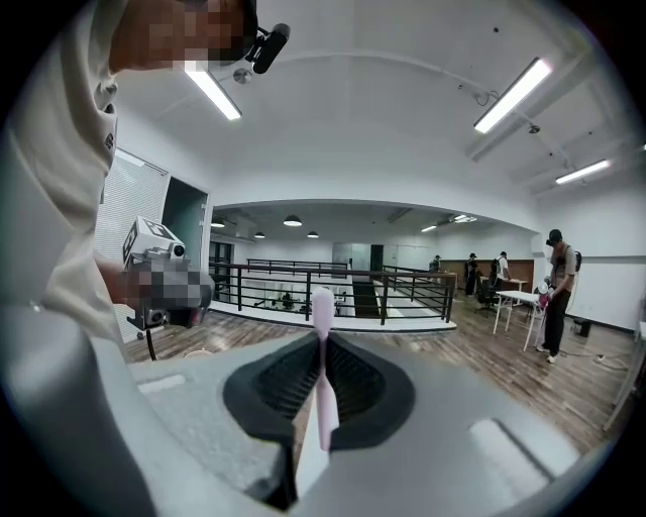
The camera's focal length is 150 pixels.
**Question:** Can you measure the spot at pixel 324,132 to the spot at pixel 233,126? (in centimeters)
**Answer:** About 201.9 cm.

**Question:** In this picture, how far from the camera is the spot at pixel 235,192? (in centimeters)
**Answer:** About 255.4 cm.

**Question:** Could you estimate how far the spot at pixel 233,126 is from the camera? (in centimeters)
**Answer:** About 238.5 cm.

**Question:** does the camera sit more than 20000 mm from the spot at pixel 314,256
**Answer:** No.

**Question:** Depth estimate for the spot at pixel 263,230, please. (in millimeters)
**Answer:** About 7716 mm.

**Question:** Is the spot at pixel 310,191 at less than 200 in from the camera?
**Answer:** Yes.

